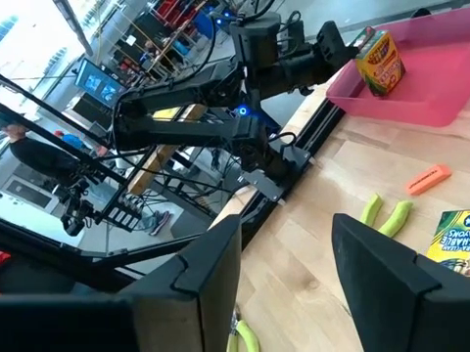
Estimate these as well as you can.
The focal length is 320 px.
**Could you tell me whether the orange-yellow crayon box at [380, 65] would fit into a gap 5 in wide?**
yes

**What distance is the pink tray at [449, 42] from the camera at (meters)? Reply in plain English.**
From the viewpoint of this photo, the pink tray at [449, 42] is 0.554 m away.

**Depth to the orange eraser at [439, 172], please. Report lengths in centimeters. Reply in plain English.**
The depth of the orange eraser at [439, 172] is 42.2 cm.

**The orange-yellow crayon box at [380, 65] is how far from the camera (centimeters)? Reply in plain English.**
From the viewpoint of this photo, the orange-yellow crayon box at [380, 65] is 56.7 cm away.

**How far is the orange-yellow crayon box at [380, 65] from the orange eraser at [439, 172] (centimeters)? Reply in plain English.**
The real-world distance between the orange-yellow crayon box at [380, 65] and the orange eraser at [439, 172] is approximately 24.3 cm.

